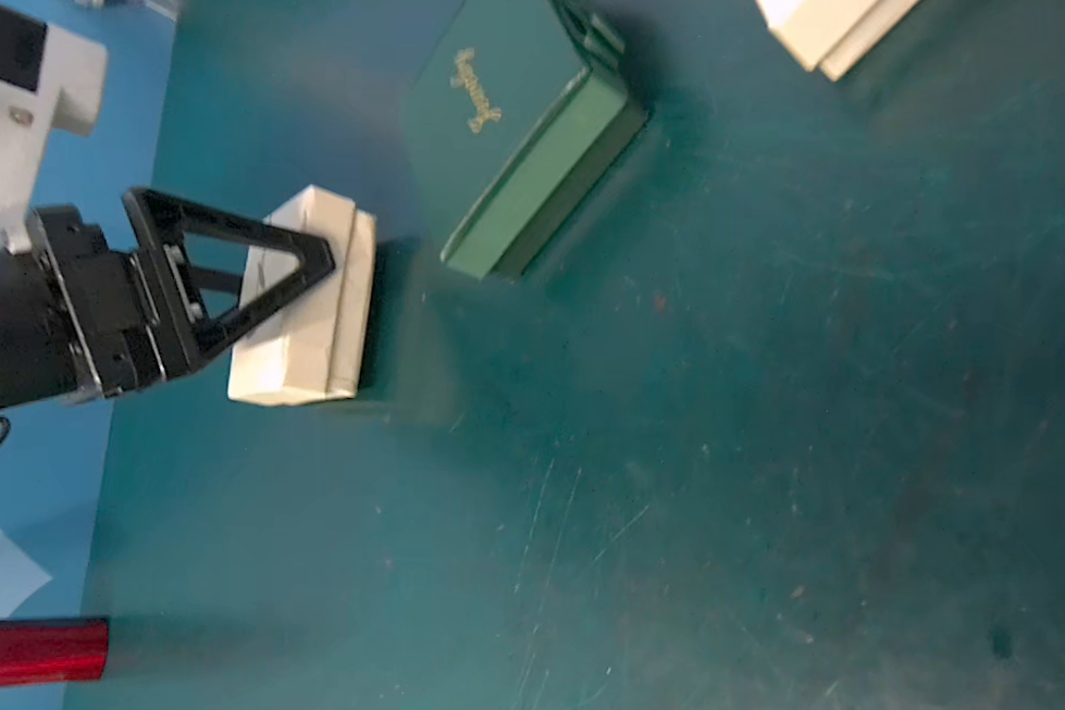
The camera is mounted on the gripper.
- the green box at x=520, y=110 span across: 3 in
